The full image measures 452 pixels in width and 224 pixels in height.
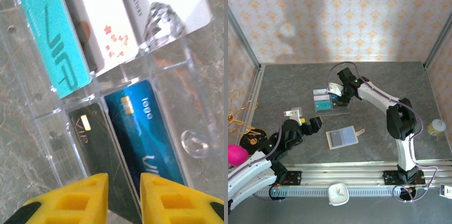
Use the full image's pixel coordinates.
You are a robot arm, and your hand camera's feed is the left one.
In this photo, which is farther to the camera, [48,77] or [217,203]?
[48,77]

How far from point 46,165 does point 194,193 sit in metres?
0.14

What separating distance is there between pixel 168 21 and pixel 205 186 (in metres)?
0.19

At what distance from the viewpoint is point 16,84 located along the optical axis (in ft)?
0.56

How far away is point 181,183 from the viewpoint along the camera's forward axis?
0.10 m

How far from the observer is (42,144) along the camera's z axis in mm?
175

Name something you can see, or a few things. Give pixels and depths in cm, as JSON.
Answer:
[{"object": "dark card", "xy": [95, 142], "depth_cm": 12.7}]

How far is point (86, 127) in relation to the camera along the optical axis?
129 millimetres

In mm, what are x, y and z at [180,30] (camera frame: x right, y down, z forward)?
(34, -41, 90)

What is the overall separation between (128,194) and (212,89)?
0.518ft

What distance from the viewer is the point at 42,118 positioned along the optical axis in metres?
0.17

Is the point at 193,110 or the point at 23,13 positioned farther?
the point at 193,110

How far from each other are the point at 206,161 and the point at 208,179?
2.2 cm

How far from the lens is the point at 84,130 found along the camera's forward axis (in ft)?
0.43

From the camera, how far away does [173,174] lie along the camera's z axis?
101 mm

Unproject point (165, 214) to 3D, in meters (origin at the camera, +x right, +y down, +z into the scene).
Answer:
(0.016, 0.031, 0.056)

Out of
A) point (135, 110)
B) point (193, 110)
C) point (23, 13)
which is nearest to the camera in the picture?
point (135, 110)

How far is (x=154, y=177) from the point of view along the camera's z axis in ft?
0.27
